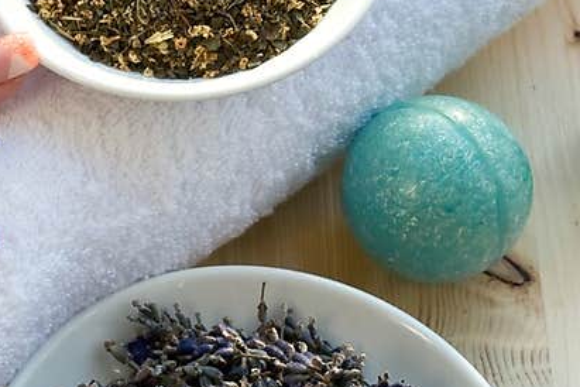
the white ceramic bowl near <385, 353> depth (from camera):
0.69 metres
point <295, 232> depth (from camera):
0.73 metres
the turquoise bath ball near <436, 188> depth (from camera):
0.69 metres
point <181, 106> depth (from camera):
0.70 metres
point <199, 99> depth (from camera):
0.68 metres
